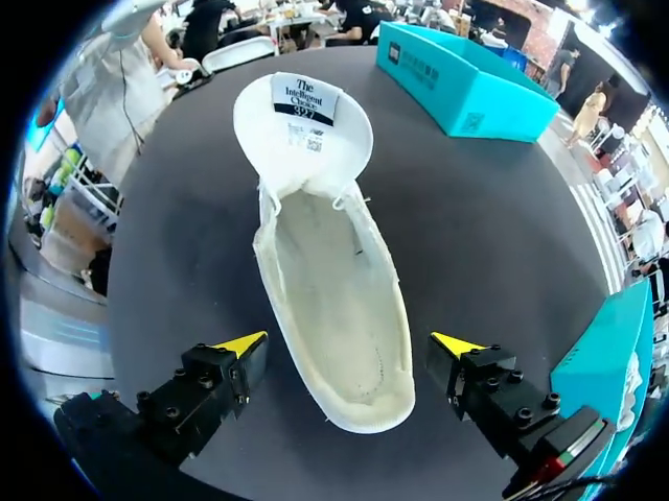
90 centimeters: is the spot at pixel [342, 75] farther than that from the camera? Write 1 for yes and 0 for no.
0
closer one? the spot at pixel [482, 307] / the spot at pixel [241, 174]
The spot at pixel [482, 307].
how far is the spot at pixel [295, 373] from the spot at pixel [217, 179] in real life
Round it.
28 centimeters.
